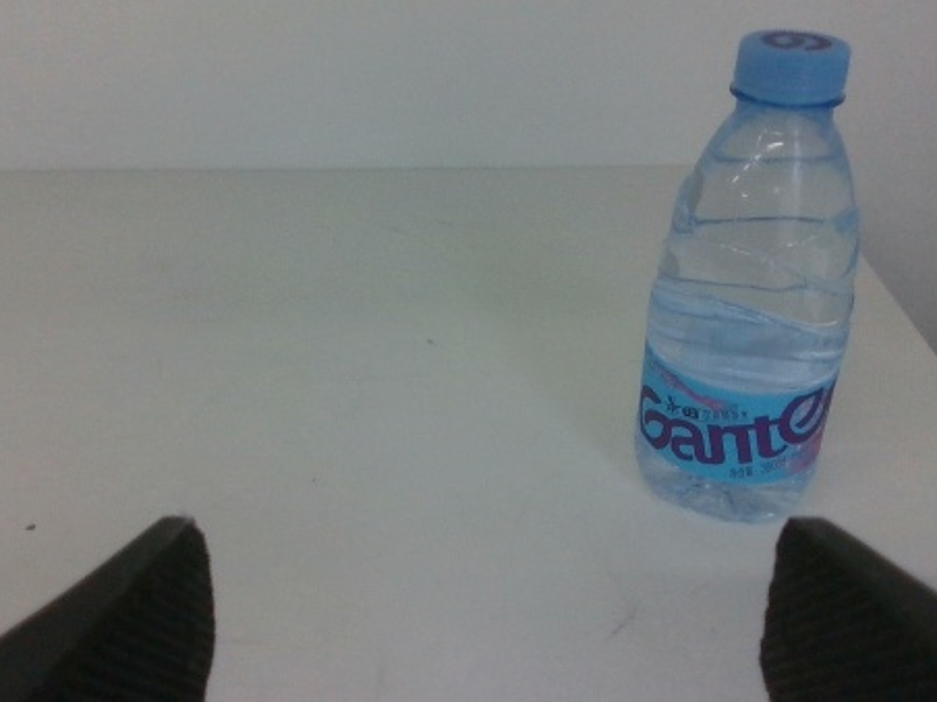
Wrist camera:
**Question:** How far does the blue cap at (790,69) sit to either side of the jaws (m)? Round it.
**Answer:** That's 0.09 meters right.

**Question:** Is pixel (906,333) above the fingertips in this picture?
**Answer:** Yes.

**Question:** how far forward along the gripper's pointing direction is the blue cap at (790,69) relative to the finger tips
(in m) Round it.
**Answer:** I'd say 0.17 meters.

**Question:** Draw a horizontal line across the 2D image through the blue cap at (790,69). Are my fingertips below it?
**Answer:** Yes.

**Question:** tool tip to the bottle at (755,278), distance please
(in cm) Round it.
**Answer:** About 20 centimeters.

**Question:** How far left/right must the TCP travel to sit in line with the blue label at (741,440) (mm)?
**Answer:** Close to 92 millimeters right.

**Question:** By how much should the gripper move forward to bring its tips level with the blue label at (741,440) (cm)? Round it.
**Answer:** Close to 18 centimeters.

